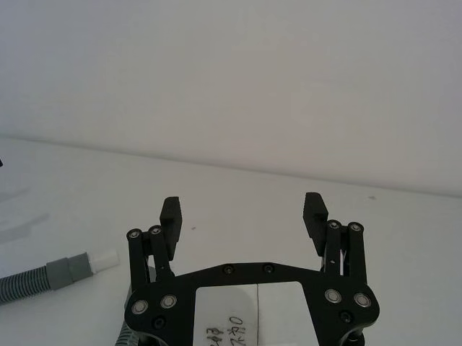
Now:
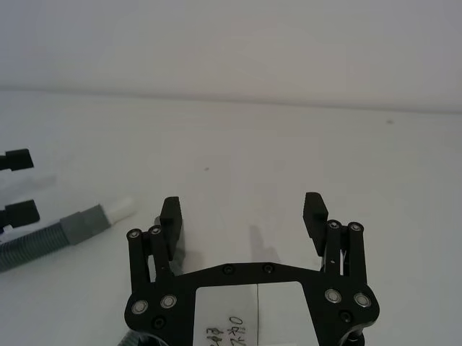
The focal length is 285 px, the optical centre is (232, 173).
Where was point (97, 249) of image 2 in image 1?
[74, 296]
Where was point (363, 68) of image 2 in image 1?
[347, 147]
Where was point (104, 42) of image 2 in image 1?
[121, 110]
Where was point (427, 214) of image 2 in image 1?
[401, 291]
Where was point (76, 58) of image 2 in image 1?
[96, 120]
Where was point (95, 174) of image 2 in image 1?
[90, 224]
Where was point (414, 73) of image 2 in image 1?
[395, 155]
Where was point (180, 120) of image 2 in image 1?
[178, 181]
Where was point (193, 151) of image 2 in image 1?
[184, 210]
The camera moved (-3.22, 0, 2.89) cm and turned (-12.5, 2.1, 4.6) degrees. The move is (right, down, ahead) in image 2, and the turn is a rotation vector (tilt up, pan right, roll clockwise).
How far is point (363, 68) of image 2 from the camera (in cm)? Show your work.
Match in image 1: (347, 147)
Lens distortion: small
Without the rotation = (347, 147) rotated by (12.5, -2.1, -4.6) degrees = (335, 74)
Disparity in x = 335 - 363 = -28 px
Pixels from centre = 335 - 232 = 103 px
Depth = (focal length × move right - pixels from centre × move ahead) / disparity = (285 × (-3.22) - 103 × 2.89) / (-28) = (-917.7 - 297.67) / (-28) = -1215.37 / (-28) = 43.4 cm
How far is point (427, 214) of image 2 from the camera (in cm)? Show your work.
Match in image 1: (401, 291)
Lens distortion: small
Without the rotation = (401, 291) rotated by (12.5, -2.1, -4.6) degrees = (384, 210)
Disparity in x = 384 - 427 = -43 px
Pixels from centre = 384 - 232 = 152 px
Depth = (focal length × move right - pixels from centre × move ahead) / disparity = (285 × (-3.22) - 152 × 2.89) / (-43) = (-917.7 - 439.28) / (-43) = -1356.98 / (-43) = 31.6 cm
